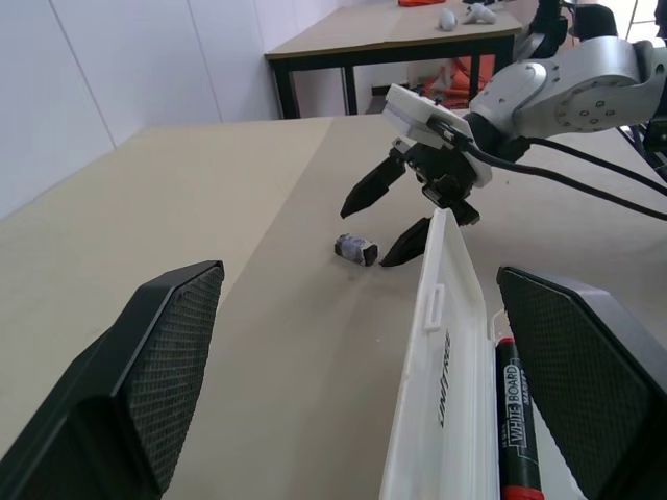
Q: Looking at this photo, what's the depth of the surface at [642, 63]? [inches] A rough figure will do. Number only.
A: 11
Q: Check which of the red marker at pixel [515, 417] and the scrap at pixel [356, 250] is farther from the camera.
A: scrap
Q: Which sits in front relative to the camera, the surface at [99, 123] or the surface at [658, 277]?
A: surface at [658, 277]
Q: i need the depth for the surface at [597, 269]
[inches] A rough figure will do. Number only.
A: 12
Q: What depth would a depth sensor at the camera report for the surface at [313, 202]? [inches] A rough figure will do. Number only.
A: 18
